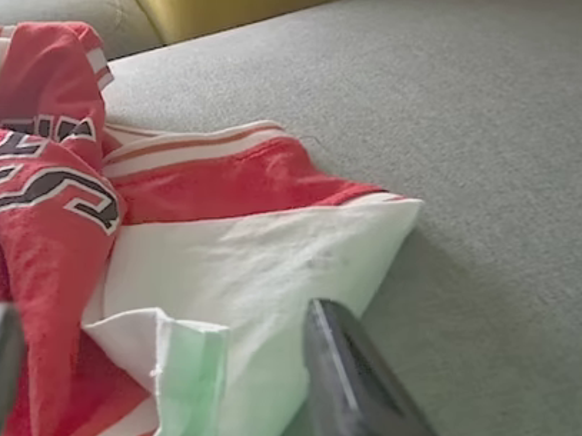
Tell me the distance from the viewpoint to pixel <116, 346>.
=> 180 millimetres
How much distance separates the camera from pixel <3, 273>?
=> 214 millimetres
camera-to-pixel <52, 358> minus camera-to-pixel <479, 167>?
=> -115 millimetres
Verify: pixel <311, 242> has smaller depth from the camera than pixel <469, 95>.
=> yes
